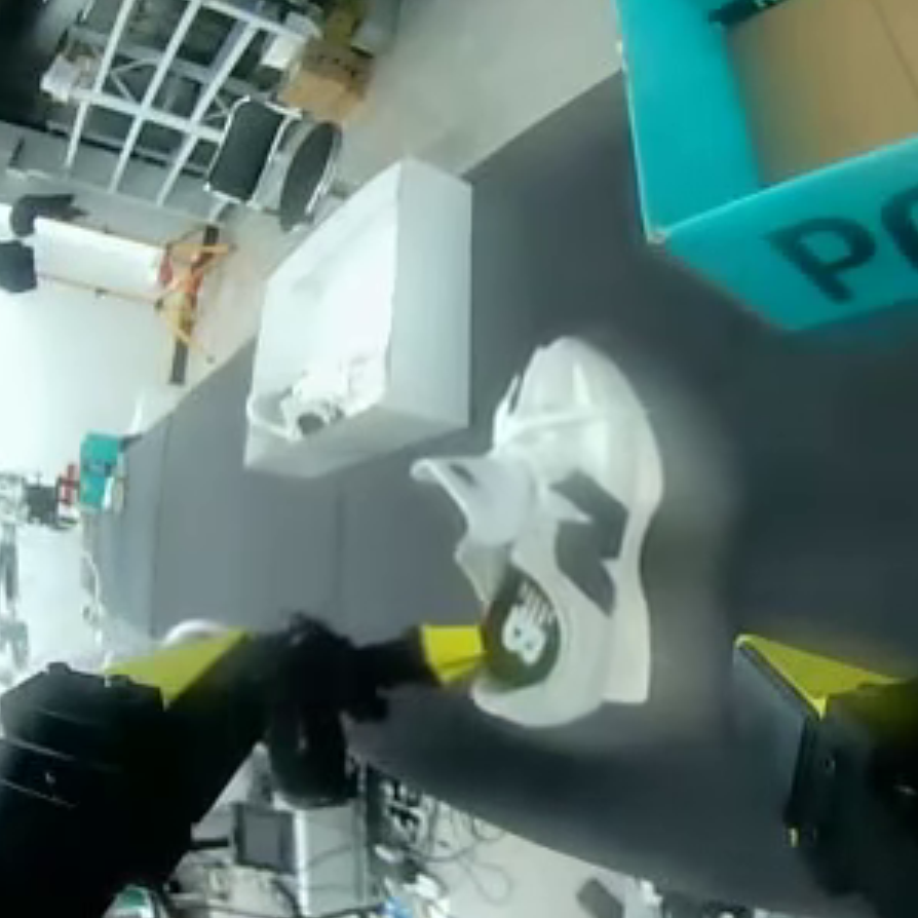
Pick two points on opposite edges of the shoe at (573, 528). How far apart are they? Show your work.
True span ~ 14.5 cm
Endpoints: (456, 560), (658, 506)
Apparent span = sqrt((658 - 456)**2 + (560 - 506)**2) = 209 px
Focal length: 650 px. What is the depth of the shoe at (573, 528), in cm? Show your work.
Distance = focal length * true span / apparent span = 650 * 14.5 / 209 = 45.1 cm
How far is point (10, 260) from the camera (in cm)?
359.5
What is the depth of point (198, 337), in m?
4.58
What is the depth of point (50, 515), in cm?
158.8
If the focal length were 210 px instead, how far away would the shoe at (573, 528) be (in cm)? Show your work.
Distance = focal length * true span / apparent span = 210 * 14.5 / 209 = 14.6 cm
